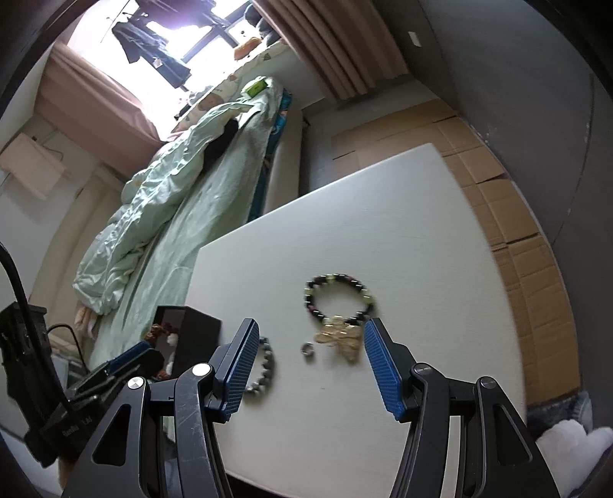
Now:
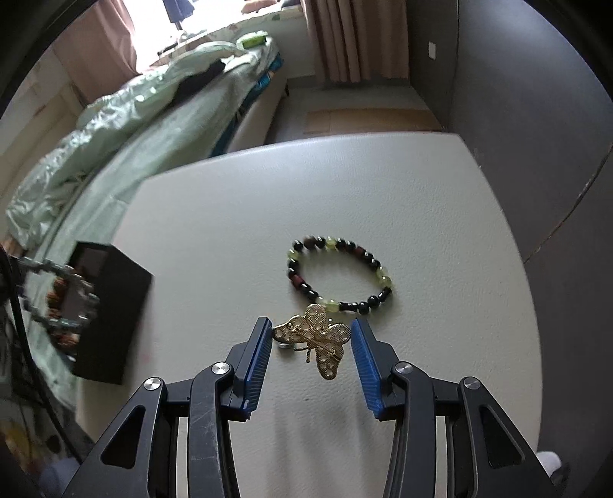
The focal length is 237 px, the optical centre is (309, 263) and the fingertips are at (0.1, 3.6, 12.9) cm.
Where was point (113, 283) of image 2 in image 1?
[191, 332]
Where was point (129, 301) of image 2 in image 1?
[206, 344]
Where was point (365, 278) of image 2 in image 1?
[356, 298]
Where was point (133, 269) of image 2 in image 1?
[205, 319]
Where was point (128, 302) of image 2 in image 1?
[205, 345]
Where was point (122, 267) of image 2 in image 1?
[195, 320]
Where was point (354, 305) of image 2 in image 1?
[351, 319]
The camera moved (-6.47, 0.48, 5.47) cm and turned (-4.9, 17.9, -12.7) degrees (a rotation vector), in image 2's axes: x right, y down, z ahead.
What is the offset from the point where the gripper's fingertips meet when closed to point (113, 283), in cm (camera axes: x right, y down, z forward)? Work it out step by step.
In image 1: (191, 332)
Lens distortion: too large to triangulate
Depth by eye ≈ 14.4 cm
Right of the camera ≈ -16.1 cm
Down from the camera ≈ 1.6 cm
Offset = (right, down, depth) - fingertips = (-16.1, 1.6, 14.4) - (0.1, 3.6, 12.9) = (-16.2, -2.0, 1.5) cm
Between the fingers? no
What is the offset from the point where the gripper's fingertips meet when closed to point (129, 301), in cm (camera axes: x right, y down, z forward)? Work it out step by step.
In image 1: (206, 344)
Lens distortion: too large to triangulate
Depth by eye ≈ 16.2 cm
Right of the camera ≈ -15.8 cm
Down from the camera ≈ 3.3 cm
Offset = (right, down, depth) - fingertips = (-15.8, 3.3, 16.2) - (0.1, 3.6, 12.9) = (-15.9, -0.3, 3.3) cm
Between the fingers? no
